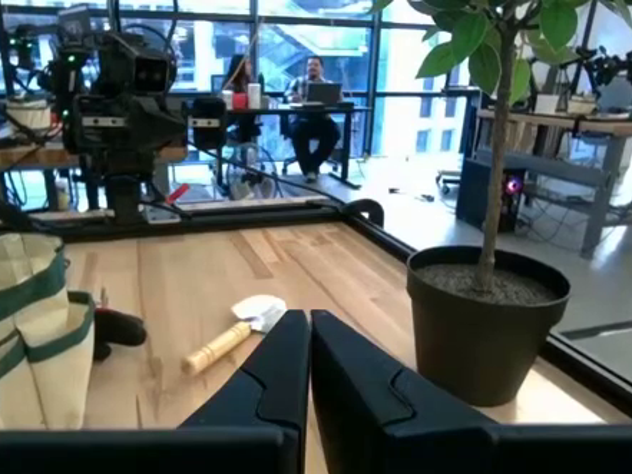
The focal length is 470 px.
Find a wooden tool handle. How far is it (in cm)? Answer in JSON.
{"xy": [237, 334], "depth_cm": 43.5}
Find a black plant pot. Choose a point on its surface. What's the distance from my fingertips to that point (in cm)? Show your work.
Where the fingertips would meet: pixel (317, 335), depth ≈ 10.9 cm
Black plant pot: pixel (479, 338), depth ≈ 33.6 cm
Forward = object depth − fingertip depth = 33.6 − 10.9 = 22.7 cm
Right of the fingertips ≈ 13.9 cm
Down from the fingertips ≈ 4.2 cm
Total distance = √(forward² + right² + down²) = √(22.7² + 13.9² + 4.2²) = 26.9 cm
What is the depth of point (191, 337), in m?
0.455
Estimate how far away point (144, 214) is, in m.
0.735
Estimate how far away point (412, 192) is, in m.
4.137
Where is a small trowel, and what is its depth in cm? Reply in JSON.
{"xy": [260, 310], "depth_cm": 47.6}
